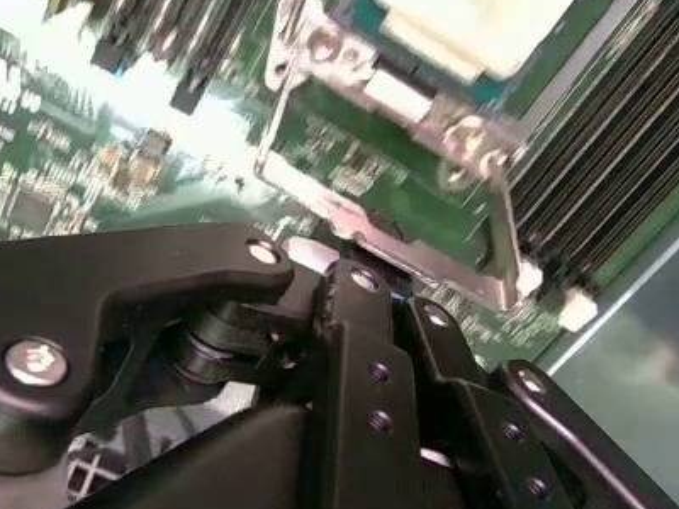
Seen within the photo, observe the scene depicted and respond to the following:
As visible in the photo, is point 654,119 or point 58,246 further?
point 654,119

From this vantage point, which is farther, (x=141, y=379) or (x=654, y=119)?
(x=654, y=119)

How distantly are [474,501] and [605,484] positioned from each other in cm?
3.0

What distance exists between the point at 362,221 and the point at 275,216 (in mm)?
47

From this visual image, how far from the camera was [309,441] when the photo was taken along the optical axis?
3.29 inches

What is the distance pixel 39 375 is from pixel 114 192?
0.443ft

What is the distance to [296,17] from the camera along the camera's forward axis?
17.0 cm

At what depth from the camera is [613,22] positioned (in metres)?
0.174

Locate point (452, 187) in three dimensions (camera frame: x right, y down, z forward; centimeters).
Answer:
(3.3, -1.9, 19.8)

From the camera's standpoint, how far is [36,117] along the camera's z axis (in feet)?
0.605

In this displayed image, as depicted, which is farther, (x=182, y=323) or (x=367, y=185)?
(x=367, y=185)

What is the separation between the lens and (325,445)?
0.078 m

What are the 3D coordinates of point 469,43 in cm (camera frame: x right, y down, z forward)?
(3.2, -5.3, 17.1)

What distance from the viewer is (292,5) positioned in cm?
17.0

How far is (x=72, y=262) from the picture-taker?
0.293 feet

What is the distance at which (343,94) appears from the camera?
0.184m

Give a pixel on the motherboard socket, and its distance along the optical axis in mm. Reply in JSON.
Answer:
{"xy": [415, 107], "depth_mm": 181}
